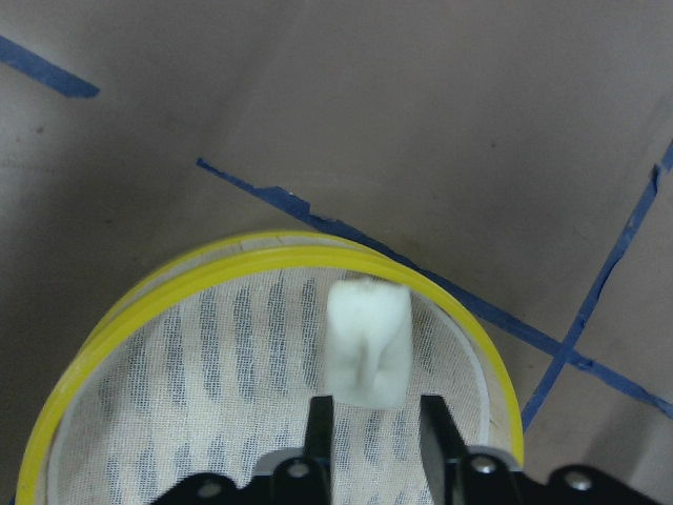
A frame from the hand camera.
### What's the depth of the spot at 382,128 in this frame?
Around 26 cm.

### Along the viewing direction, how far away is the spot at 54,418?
Somewhere near 17 cm.

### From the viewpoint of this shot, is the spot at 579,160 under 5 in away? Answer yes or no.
No.

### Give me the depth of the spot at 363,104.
That's 25 cm.

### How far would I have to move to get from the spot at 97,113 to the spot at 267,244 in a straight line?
Around 10 cm.

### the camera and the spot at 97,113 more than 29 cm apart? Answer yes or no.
No.

